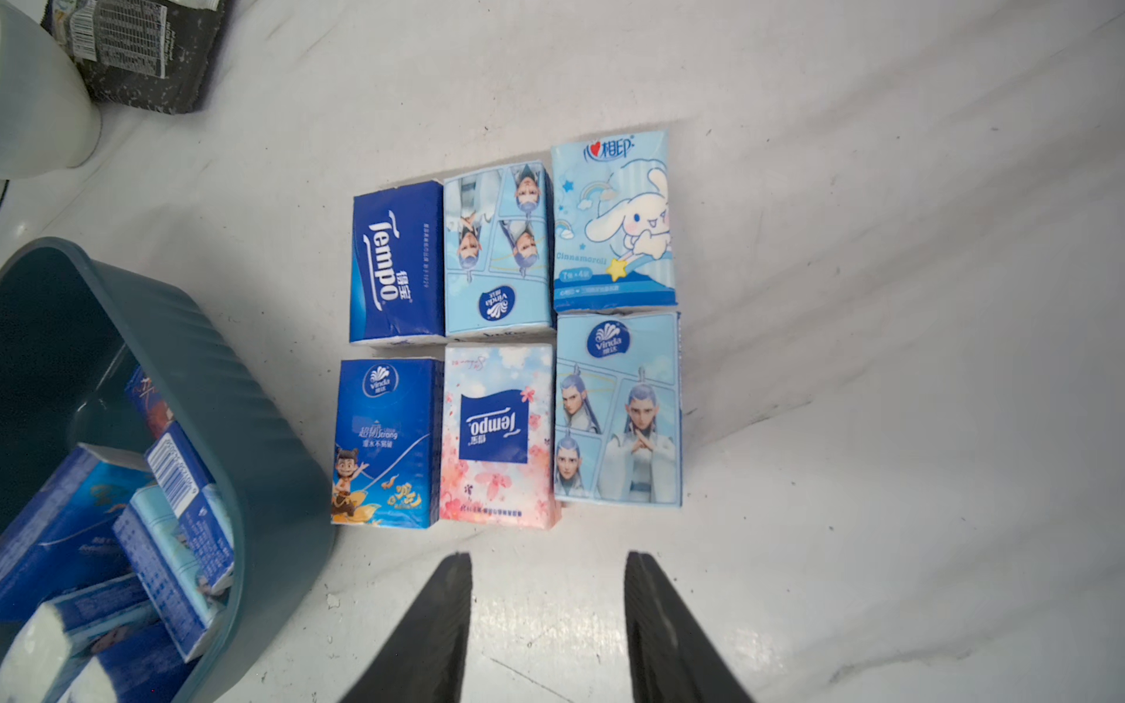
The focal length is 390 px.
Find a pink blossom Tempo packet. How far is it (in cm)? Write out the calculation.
Pixel: (498, 416)
Endpoints: (442, 436), (551, 436)
Span in pixels = 551 − 442 = 109 px
True span ≈ 5.1 cm
Distance = focal length × true span ÷ span in pixels = 390 × 5.1 ÷ 109 = 18.2 cm
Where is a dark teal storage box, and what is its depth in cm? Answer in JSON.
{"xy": [88, 316], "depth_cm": 25.2}
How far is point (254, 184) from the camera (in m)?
0.27
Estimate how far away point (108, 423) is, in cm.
25.9
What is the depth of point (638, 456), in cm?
15.6
